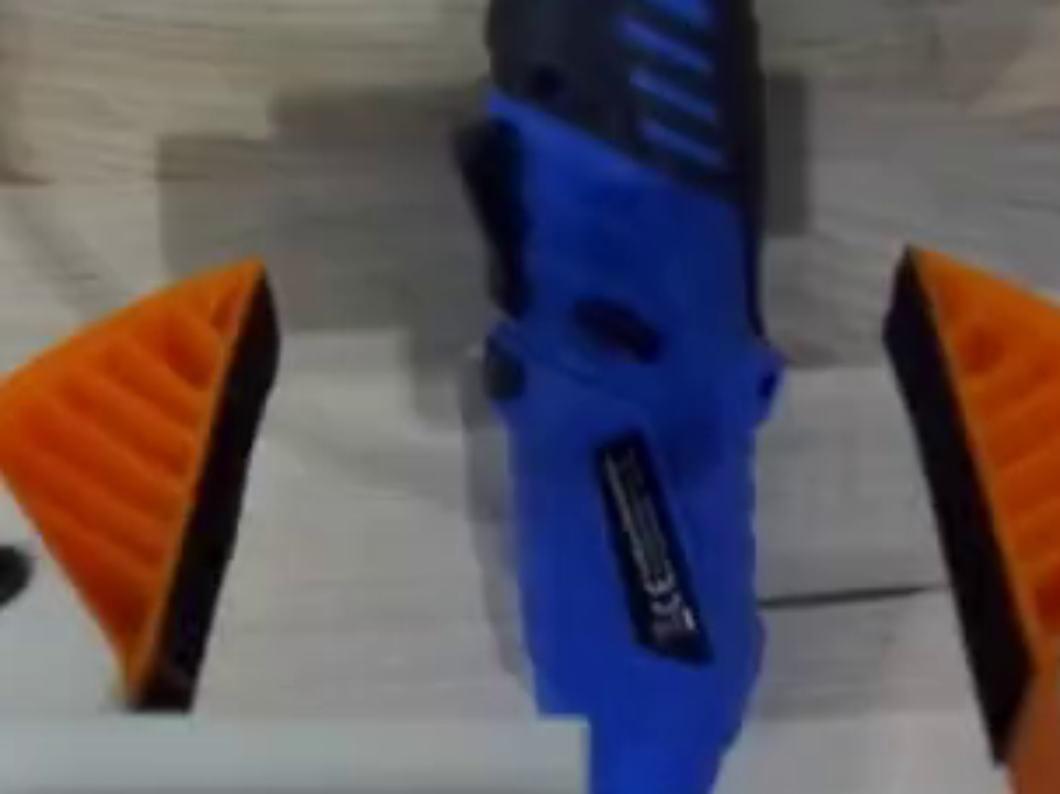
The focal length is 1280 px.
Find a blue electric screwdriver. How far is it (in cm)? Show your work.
Position in the image: (610, 155)
Endpoints: (495, 334), (757, 317)
Size in pixels = sqrt((757 - 495)^2 + (334 - 317)^2) = 263 px
Physical size ≈ 4.7 cm
Depth = focal length * physical size / size in pixels = 1280 * 4.7 / 263 = 22.9 cm
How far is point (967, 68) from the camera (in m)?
0.253
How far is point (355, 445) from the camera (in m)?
0.268
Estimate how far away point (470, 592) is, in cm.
28.2
